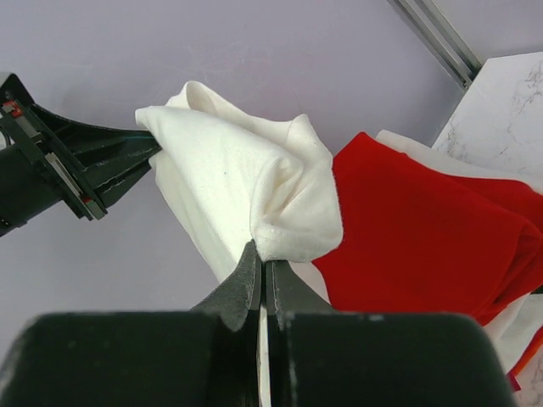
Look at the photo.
Of the point at 25,304 and the point at 96,158, the more remote from the camera is the point at 25,304.
Of the point at 390,365 and the point at 162,254, the lower depth value goes to the point at 390,365.
The distance from the camera to the point at 463,41 is 0.499 metres.
Measured point to point, the point at 25,304 and the point at 463,41 are 0.719 metres apart.
The camera is separated from the point at 306,87 by 0.472 metres.
The z-distance from the camera to the point at 36,83 is 0.361 metres.
A string stretched from the point at 162,254 to the point at 96,158 would measure 0.221 metres.
